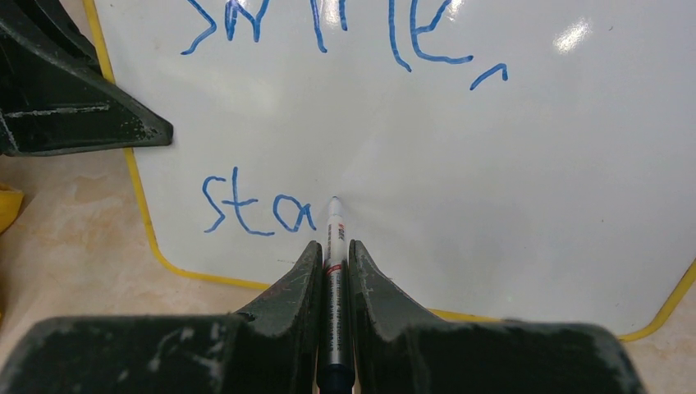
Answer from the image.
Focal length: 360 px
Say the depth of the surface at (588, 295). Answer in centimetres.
22.6 centimetres

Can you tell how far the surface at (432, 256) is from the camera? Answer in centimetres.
23.1 centimetres

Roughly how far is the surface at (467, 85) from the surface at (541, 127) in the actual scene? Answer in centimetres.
4.5 centimetres

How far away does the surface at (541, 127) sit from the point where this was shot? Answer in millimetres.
183 millimetres

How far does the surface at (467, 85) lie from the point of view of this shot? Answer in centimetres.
17.9 centimetres

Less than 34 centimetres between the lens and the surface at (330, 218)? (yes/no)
yes

